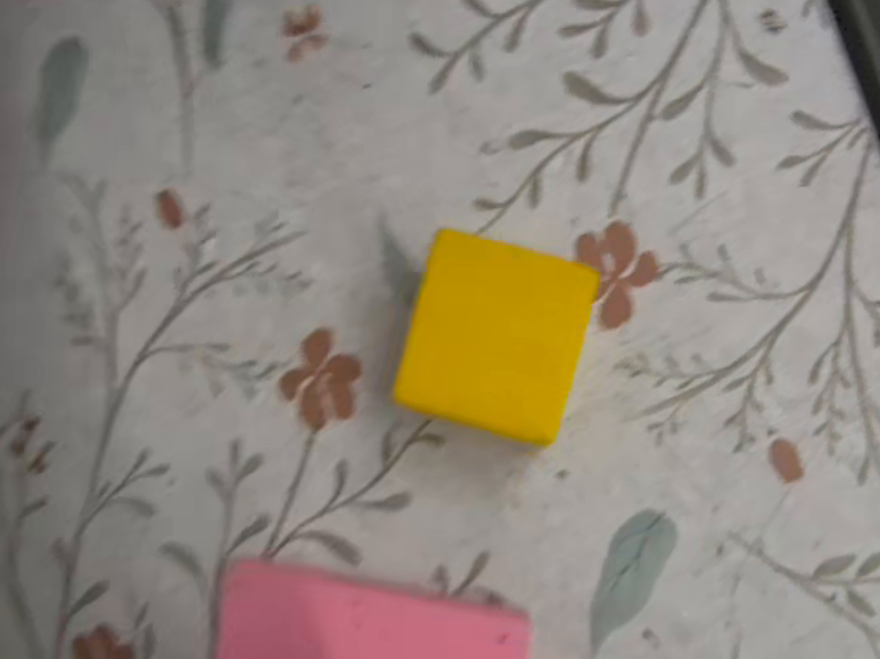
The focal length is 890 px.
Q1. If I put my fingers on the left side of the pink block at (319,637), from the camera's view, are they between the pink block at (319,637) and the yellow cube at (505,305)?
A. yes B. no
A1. B

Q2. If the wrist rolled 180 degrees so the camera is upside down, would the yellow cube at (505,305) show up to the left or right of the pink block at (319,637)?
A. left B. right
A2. A

